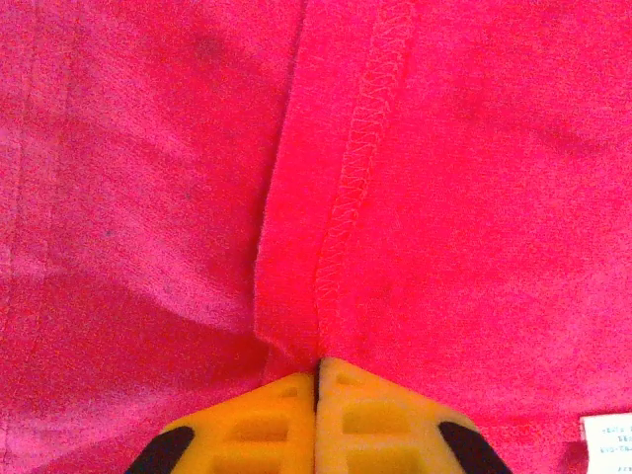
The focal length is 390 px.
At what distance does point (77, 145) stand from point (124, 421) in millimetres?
70

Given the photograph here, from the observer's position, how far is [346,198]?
0.298ft

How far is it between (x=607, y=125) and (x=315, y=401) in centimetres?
9.5

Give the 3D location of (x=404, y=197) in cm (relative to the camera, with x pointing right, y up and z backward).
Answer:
(2.3, 1.0, -9.4)

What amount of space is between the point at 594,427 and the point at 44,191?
6.51 inches

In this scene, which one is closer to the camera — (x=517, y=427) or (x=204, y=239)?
(x=204, y=239)

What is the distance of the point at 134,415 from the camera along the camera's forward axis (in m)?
0.100

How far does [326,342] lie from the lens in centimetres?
10.0

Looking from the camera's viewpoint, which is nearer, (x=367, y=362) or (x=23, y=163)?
(x=23, y=163)

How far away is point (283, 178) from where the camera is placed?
0.289 ft

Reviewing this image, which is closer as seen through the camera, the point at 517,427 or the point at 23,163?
the point at 23,163

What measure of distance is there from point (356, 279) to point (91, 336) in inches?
2.60

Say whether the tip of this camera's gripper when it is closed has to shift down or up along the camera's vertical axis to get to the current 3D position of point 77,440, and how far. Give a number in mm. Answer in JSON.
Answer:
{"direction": "down", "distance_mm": 18}

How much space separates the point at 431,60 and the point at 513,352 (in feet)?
0.263

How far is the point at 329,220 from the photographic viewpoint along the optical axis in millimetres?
91

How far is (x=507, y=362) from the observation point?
10.8 centimetres

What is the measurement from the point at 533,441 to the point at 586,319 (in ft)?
0.135

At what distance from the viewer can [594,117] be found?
9.3 cm

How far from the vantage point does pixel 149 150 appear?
8.3 cm

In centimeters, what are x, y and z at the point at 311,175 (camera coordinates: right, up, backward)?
(0.0, 1.4, -8.9)

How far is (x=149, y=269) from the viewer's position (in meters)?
0.089

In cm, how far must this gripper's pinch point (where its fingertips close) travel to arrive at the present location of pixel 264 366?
1.6

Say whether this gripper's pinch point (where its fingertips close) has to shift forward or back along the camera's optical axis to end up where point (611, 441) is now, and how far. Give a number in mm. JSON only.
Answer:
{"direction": "forward", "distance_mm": 28}

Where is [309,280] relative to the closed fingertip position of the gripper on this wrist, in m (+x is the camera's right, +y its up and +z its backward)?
(-0.002, 0.024, 0.000)

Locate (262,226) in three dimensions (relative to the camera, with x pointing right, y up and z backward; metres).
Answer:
(-0.011, 0.003, -0.091)
